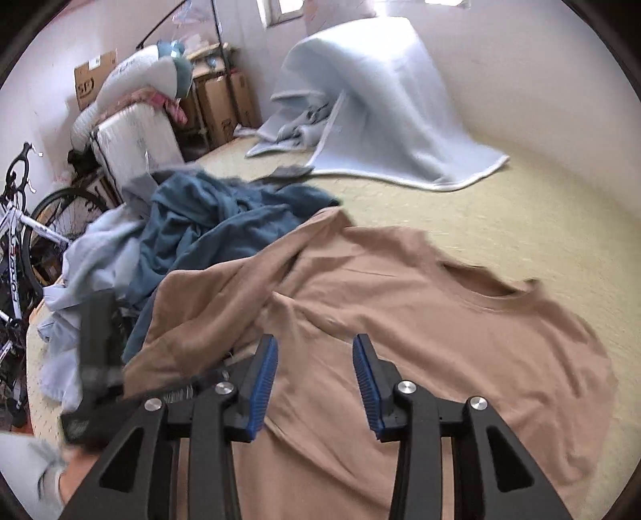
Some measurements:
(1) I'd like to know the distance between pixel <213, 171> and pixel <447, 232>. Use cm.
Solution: 64.5 centimetres
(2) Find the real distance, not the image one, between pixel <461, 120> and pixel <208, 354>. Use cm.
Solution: 92.4 centimetres
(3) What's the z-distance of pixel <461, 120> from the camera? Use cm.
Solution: 59.7 centimetres
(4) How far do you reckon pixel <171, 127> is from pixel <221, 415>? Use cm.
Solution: 119.6 centimetres
